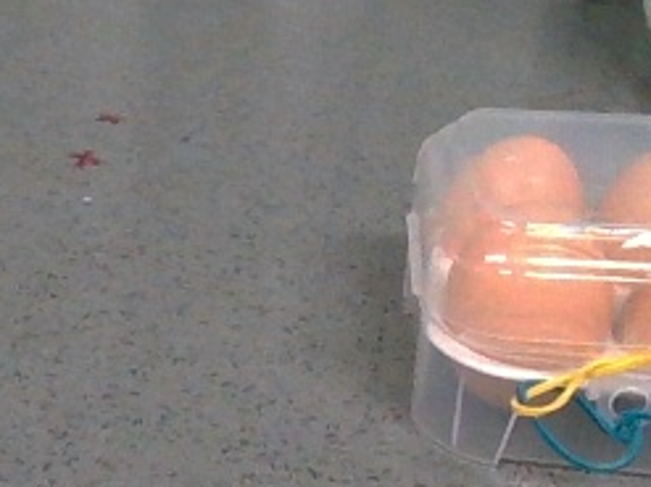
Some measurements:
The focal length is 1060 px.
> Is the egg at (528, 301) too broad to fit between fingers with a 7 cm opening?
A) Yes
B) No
B
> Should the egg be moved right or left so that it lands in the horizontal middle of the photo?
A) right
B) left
B
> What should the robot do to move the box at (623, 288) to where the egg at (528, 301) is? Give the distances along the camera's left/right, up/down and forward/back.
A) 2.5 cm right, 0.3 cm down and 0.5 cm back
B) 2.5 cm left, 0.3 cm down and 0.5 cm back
B
